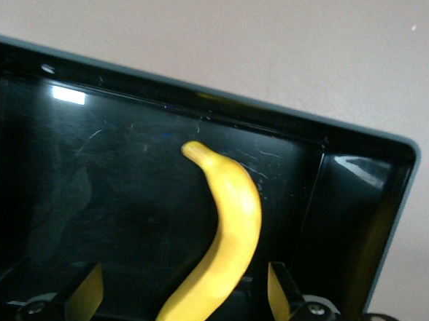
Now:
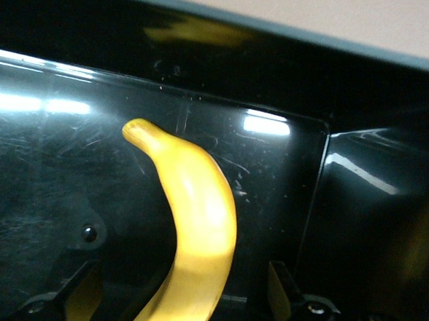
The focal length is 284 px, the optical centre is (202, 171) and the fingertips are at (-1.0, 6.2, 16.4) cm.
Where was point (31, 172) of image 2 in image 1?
[114, 177]
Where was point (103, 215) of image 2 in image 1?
[163, 207]
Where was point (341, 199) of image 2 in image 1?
[330, 199]
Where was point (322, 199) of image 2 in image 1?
[317, 198]
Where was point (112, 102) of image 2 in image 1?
[173, 126]
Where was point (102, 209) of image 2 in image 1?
[163, 203]
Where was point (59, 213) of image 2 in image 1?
[133, 206]
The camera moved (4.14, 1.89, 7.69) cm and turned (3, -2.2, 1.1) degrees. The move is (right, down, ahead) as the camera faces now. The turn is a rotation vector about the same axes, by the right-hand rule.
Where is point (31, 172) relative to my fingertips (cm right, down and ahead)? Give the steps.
Match in image 1: (114, 177)
Lens distortion: small
With the camera's turn undone = (114, 177) rotated by (-3, 2.2, -1.1) degrees = (126, 193)
Shift in x = 126 - 31 = 95 px
Pixels from centre = 126 - 202 = -76 px
Depth = (focal length * move right - pixels from centre * move ahead) / shift = (284 * 4.14 - (-76) * 7.69) / 95 = (1175.76 - (-584.44)) / 95 = 1760.2 / 95 = 18.5 cm
Right of the camera ≈ -11.3 cm
Down from the camera ≈ 0.1 cm
From the fingertips = (right, down, depth) - fingertips = (-11.3, 0.1, 18.5) - (-1.0, 6.2, 16.4) = (-10.3, -6.1, 2.1) cm
Would closing now pinch that exact spot? no
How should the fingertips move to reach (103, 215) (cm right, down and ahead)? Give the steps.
Match in image 1: (163, 207)
Lens distortion: small
With the camera's turn undone = (163, 207) rotated by (-3, 2.2, -1.1) degrees = (175, 223)
Shift in x = 175 - 103 = 72 px
Pixels from centre = 175 - 202 = -27 px
Depth = (focal length * move right - pixels from centre * move ahead) / shift = (284 * 4.14 - (-27) * 7.69) / 72 = (1175.76 - (-207.63)) / 72 = 1383.39 / 72 = 19.2 cm
Right of the camera = (x - centre x) * depth / focal length = (103 - 202) * 19.2 / 284 = -6.7 cm
Down from the camera = (y - centre y) * depth / focal length = (215 - 171) * 19.2 / 284 = 3.0 cm
From the fingertips = (right, down, depth) - fingertips = (-6.7, 3.0, 19.2) - (-1.0, 6.2, 16.4) = (-5.7, -3.2, 2.8) cm
Would closing now pinch that exact spot? no
